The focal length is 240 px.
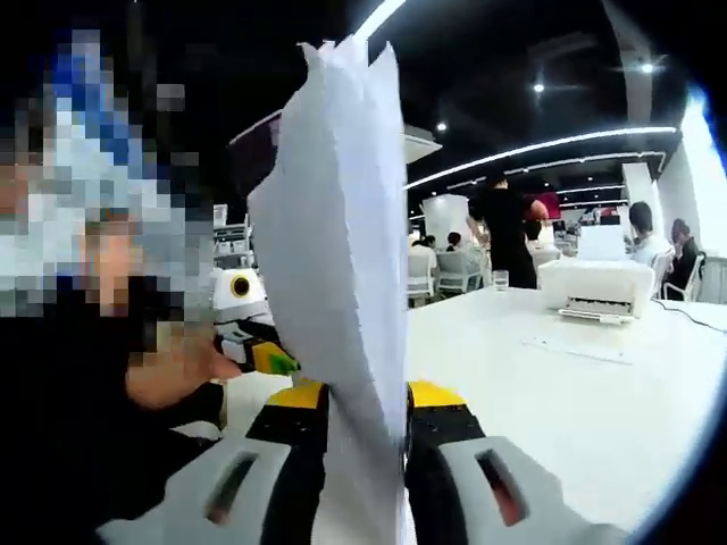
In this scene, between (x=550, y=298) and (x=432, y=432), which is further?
(x=550, y=298)

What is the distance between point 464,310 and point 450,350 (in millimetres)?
327

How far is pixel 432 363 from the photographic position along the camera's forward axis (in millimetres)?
434

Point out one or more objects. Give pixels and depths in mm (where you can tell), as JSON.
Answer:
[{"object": "person", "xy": [506, 233], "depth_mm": 1444}, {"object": "printer", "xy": [596, 298]}, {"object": "table", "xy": [568, 385]}]

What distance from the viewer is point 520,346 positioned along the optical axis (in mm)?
422

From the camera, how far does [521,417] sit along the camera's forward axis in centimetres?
22.2

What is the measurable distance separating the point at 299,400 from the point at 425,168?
5.068 meters

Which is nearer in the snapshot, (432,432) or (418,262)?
(432,432)

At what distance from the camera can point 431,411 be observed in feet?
0.248

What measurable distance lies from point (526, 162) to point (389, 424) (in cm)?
561.2

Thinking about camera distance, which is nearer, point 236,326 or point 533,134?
point 236,326

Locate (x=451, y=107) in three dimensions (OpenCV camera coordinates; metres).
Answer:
(1.160, -2.257, 2.446)

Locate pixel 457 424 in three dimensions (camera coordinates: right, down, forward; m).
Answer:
(0.031, 0.049, 0.064)

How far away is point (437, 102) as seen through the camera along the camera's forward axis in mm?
2377

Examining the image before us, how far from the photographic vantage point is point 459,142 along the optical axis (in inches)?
131.78

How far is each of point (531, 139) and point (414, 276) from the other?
322.1cm

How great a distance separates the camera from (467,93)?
210.8 cm

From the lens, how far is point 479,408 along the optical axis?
0.269 meters
